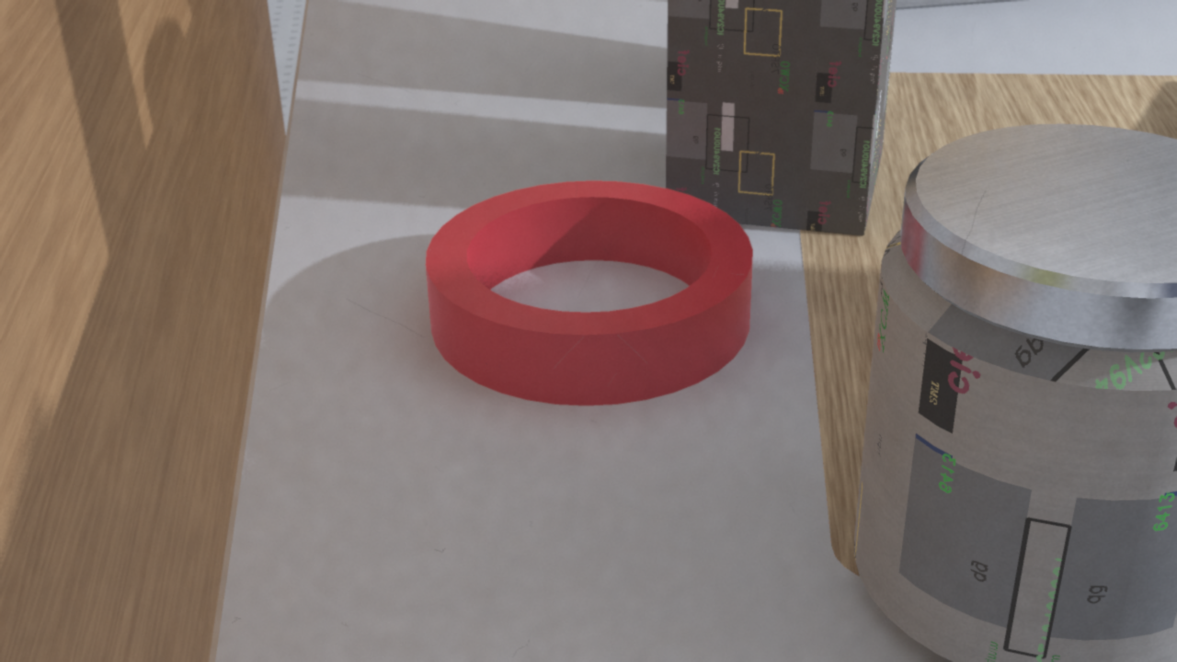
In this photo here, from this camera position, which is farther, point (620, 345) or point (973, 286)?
point (620, 345)

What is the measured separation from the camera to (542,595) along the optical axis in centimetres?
34.9

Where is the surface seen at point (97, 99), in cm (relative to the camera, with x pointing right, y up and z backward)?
(-19.5, 9.2, -57.5)

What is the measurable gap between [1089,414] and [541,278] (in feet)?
0.785

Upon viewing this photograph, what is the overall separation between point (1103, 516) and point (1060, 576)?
0.056 feet

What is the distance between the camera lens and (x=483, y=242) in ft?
1.529

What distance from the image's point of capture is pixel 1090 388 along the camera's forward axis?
0.272m

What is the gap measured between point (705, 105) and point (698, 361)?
0.112 meters

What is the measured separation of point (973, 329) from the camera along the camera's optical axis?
284 mm

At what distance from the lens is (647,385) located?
1.371 ft

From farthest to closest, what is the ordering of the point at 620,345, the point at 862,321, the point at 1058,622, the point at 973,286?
1. the point at 862,321
2. the point at 620,345
3. the point at 1058,622
4. the point at 973,286

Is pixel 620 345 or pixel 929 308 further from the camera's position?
pixel 620 345

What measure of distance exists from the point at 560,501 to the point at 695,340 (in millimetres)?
69

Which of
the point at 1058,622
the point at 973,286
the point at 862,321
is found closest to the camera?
the point at 973,286

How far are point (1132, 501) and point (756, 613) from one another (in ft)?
0.311

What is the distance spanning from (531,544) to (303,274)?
16.6cm

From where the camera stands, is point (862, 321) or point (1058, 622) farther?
point (862, 321)

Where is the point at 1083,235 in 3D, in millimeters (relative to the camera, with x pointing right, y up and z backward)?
(96, 19, -281)

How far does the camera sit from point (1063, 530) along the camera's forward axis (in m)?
0.289

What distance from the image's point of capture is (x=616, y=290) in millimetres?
476

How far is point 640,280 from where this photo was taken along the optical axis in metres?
0.481

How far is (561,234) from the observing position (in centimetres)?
48.8

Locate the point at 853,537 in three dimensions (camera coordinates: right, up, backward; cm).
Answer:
(6.7, -5.2, -36.5)
